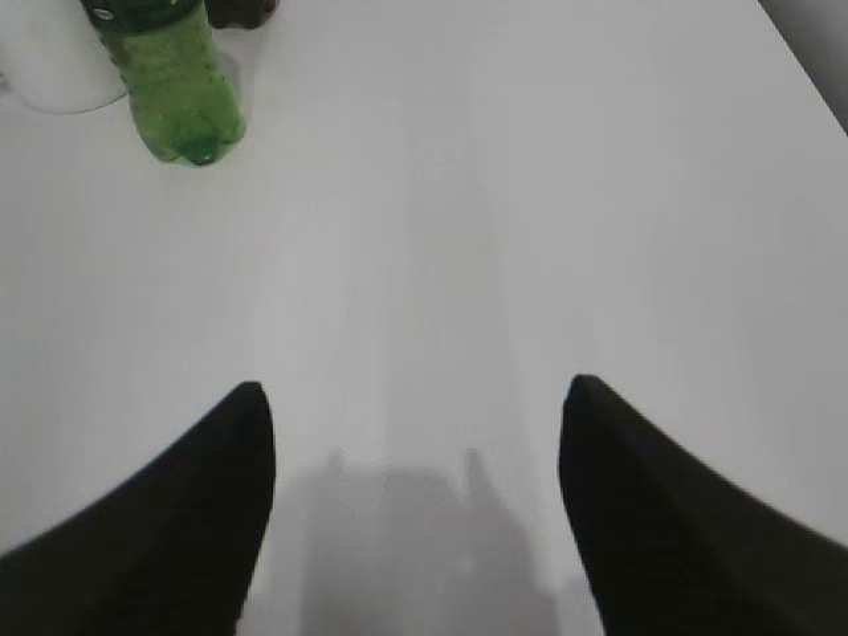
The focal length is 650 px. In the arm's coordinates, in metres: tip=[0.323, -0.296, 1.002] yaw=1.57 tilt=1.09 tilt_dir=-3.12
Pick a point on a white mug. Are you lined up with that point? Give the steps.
White mug: at (57, 66)
Going straight down, the gripper lands at: (440, 627)
Error right in the image ≈ -0.220 m
Error up in the image ≈ 0.306 m
Image right, in the arm's axes = (cos(yaw), sin(yaw)) = (cos(1.57), sin(1.57)) = (0.001, 1.000)
Image up, in the arm's axes = (-sin(yaw), cos(yaw)) = (-1.000, 0.001)
Move = error right × image right + error up × image up = -0.220 × (0.001, 1.000) + 0.306 × (-1.000, 0.001) = (-0.306, -0.220) m
Goal = tip + move = (0.323, -0.296) + (-0.306, -0.220) = (0.017, -0.516) m
Length of the move = √((-0.306)² + (-0.220)²) = 0.377 m
Lined up (within 0.02 m)? 0.377 ≥ 0.02, so no
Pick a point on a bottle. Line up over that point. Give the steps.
Bottle: at (183, 106)
Going straight down, the gripper lands at: (440, 627)
Error right in the image ≈ -0.131 m
Error up in the image ≈ 0.253 m
Image right, in the arm's axes = (cos(yaw), sin(yaw)) = (cos(1.57), sin(1.57)) = (0.001, 1.000)
Image up, in the arm's axes = (-sin(yaw), cos(yaw)) = (-1.000, 0.001)
Move = error right × image right + error up × image up = -0.131 × (0.001, 1.000) + 0.253 × (-1.000, 0.001) = (-0.253, -0.131) m
Goal = tip + move = (0.323, -0.296) + (-0.253, -0.131) = (0.070, -0.427) m
Length of the move = √((-0.253)² + (-0.131)²) = 0.285 m
Lined up already (within 0.02 m)? 0.285 ≥ 0.02, so no
